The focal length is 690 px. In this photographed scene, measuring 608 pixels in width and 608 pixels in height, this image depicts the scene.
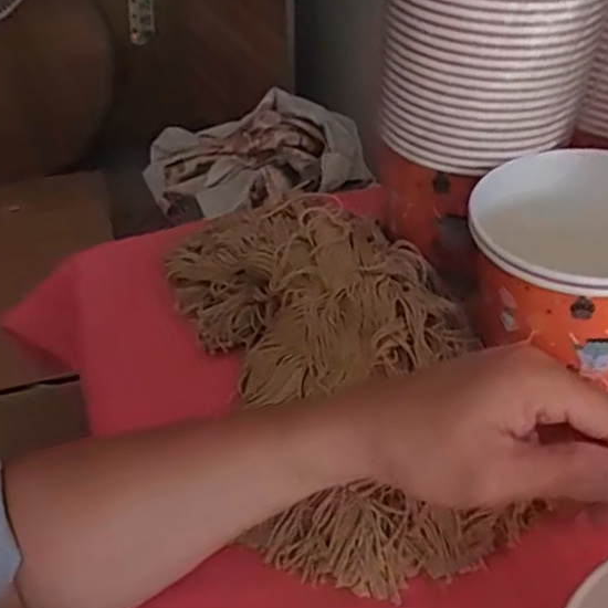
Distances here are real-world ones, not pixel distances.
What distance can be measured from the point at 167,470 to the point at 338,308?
0.603ft

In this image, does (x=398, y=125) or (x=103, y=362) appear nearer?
(x=398, y=125)

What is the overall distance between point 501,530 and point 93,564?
0.248 meters

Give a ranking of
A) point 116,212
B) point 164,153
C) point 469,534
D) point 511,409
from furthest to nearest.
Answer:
1. point 116,212
2. point 164,153
3. point 469,534
4. point 511,409

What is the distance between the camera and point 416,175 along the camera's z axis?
1.859 feet

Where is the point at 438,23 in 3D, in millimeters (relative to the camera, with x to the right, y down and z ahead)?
(92, -191, 473)

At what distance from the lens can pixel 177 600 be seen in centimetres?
41.6

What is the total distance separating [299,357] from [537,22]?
282mm

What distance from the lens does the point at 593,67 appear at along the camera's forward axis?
53.4 cm

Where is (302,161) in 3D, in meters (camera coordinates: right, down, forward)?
(-0.001, -0.231, 1.133)

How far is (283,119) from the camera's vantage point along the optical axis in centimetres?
112.7

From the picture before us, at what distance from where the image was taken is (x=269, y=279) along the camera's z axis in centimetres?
55.8

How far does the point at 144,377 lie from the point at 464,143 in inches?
16.16

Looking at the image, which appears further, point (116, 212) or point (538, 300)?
point (116, 212)

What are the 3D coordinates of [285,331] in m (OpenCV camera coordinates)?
(-0.013, 0.021, 0.521)

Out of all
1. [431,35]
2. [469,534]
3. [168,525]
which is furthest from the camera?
[431,35]

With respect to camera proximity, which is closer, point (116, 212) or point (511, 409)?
point (511, 409)

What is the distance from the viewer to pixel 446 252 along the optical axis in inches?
22.98

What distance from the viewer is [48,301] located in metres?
0.690

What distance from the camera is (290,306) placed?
20.89 inches

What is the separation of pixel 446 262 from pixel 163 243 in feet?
0.897

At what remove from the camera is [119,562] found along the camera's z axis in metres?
0.381

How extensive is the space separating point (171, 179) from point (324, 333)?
71.8 centimetres
